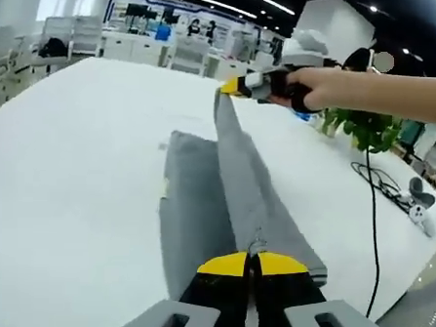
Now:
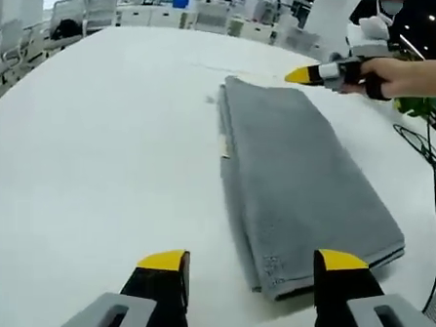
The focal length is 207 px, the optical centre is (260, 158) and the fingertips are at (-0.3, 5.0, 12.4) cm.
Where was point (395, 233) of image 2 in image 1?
[316, 263]
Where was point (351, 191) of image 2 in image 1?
[273, 228]
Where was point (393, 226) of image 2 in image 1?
[314, 259]
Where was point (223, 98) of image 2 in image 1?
[174, 145]
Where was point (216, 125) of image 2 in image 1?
[163, 170]
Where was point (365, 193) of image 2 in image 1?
[287, 230]
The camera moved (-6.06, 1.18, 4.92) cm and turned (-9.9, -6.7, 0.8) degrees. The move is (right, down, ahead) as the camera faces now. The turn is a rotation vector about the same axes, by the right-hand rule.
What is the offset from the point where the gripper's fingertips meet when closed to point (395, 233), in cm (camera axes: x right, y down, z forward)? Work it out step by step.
Same point in image 1: (316, 263)
Lens distortion: too large to triangulate
Depth by eye ≈ 18.2 cm
Right of the camera ≈ 14.9 cm
Down from the camera ≈ 8.3 cm
Offset = (right, down, depth) − fingertips = (14.9, 8.3, 18.2) − (-0.3, 5.0, 12.4) = (15.2, 3.3, 5.8) cm
Between the fingers? no
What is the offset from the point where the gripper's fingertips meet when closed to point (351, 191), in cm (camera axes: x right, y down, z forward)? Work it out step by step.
Same point in image 1: (273, 228)
Lens distortion: too large to triangulate
Depth by eye ≈ 21.9 cm
Right of the camera ≈ 10.4 cm
Down from the camera ≈ 3.8 cm
Offset = (right, down, depth) − fingertips = (10.4, 3.8, 21.9) − (-0.3, 5.0, 12.4) = (10.7, -1.2, 9.5) cm
Between the fingers? no
